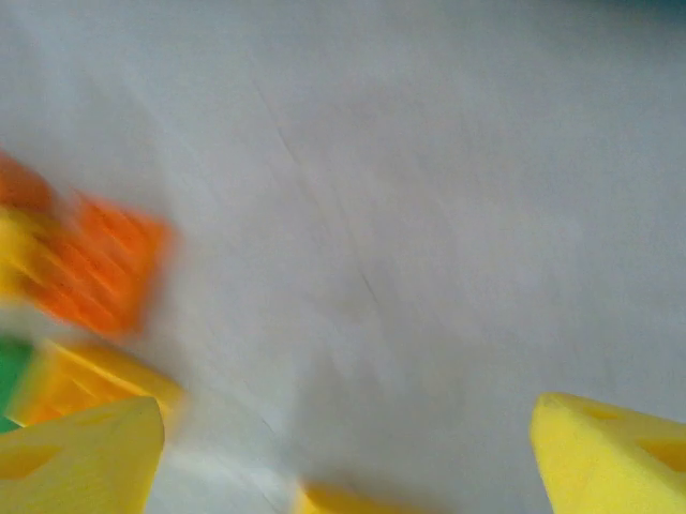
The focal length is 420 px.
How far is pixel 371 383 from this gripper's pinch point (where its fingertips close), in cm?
7.7

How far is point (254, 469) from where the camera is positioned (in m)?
0.168

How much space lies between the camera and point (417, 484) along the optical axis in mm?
164

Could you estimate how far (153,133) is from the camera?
18.0 cm

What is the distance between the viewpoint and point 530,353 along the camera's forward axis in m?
0.165

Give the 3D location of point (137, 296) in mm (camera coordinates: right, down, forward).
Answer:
(-78, 15, 164)

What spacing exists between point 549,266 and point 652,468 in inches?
4.62

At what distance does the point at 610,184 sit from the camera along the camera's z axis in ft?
0.553

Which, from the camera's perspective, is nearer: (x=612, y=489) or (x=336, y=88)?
(x=612, y=489)

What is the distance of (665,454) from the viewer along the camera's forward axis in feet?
0.230

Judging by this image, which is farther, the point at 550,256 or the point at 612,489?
the point at 550,256

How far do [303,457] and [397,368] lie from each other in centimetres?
5.1

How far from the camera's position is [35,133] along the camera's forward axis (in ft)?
0.600

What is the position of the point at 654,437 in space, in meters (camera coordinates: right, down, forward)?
(0.053, 0.030, 0.070)

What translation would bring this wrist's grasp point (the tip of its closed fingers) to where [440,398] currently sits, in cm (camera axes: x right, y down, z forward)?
(3.9, 2.1, 7.3)

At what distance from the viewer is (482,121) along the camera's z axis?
173 millimetres

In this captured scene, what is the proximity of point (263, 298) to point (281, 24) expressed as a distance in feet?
0.387

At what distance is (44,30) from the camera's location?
0.186 metres

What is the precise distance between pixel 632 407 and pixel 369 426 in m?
0.103

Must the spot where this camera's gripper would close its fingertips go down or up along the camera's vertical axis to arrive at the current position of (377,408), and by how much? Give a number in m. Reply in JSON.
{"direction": "down", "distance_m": 0.025}

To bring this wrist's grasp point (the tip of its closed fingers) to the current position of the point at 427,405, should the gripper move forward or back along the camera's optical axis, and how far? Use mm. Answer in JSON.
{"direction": "forward", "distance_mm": 73}

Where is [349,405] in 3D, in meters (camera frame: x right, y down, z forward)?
(0.005, 0.059, 0.168)

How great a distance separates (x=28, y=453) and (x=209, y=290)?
105 millimetres

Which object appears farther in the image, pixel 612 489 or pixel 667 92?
pixel 667 92

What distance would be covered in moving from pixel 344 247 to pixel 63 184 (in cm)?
12.5
